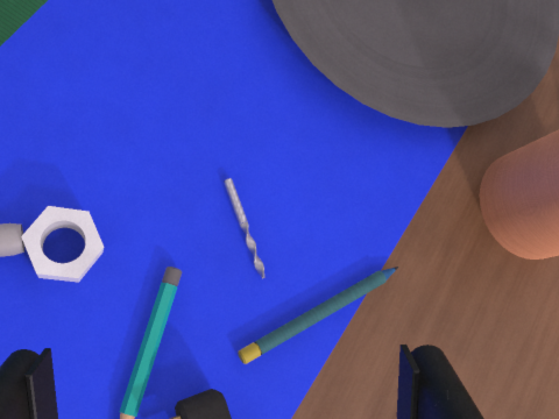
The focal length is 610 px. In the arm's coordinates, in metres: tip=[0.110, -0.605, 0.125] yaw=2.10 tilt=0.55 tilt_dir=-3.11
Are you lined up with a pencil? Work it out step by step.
Pencil: at (150, 343)
Going straight down, the gripper lands at: (149, 366)
Gap right in the picture ≈ 0.000 m
Gap up in the picture ≈ 0.013 m
Picture right, in the arm's axes = (cos(yaw), sin(yaw)) = (cos(2.10), sin(2.10)) = (-0.505, 0.863)
Picture up, in the arm's axes = (-sin(yaw), cos(yaw)) = (-0.863, -0.505)
Move = gap right × picture right + gap up × picture up = 0.000 × (-0.505, 0.863) + 0.013 × (-0.863, -0.505) = (-0.011, -0.007) m
New position = tip + move = (0.110, -0.605) + (-0.011, -0.007) = (0.099, -0.612) m
Distance to move = √((-0.011)² + (-0.007)²) = 0.013 m
Lined up (within 0.02 m)? 0.013 < 0.02, so yes
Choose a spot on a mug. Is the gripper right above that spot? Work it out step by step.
Mug: at (558, 192)
Going straight down, the gripper lands at: (149, 366)
Gap right in the picture ≈ 0.239 m
Gap up in the picture ≈ 0.101 m
Picture right, in the arm's axes = (cos(yaw), sin(yaw)) = (cos(2.10), sin(2.10)) = (-0.505, 0.863)
Picture up, in the arm's axes = (-sin(yaw), cos(yaw)) = (-0.863, -0.505)
Move = gap right × picture right + gap up × picture up = 0.239 × (-0.505, 0.863) + 0.101 × (-0.863, -0.505) = (-0.208, 0.155) m
New position = tip + move = (0.110, -0.605) + (-0.208, 0.155) = (-0.098, -0.450) m
Distance to move = √((-0.208)² + 0.155²) = 0.259 m
Lined up (within 0.02 m)? 0.259 ≥ 0.02, so no
